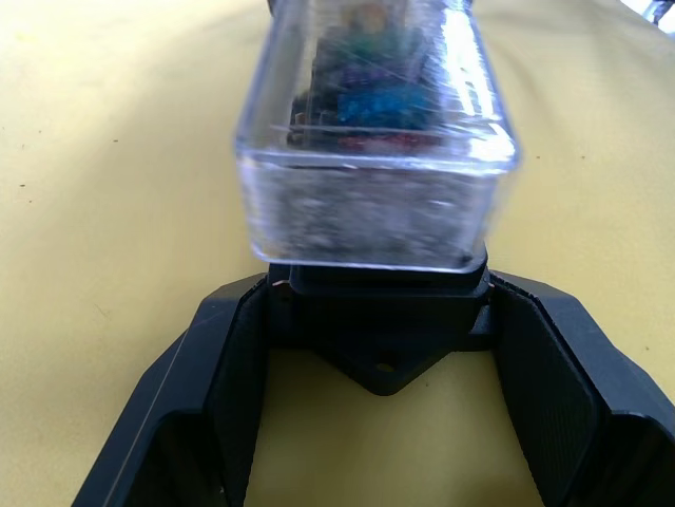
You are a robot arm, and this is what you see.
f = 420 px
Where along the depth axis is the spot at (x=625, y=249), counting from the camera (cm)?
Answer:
The camera is 11 cm from the spot at (x=625, y=249).
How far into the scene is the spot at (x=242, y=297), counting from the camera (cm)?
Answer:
Maybe 8 cm.
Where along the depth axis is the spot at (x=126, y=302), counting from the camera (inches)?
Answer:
Approximately 4 in.
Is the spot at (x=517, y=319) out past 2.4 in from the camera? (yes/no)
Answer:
Yes
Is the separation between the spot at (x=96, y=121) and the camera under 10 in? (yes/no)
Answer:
Yes
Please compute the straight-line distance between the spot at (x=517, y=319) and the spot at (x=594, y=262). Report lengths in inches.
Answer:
Around 2 in, point to point.
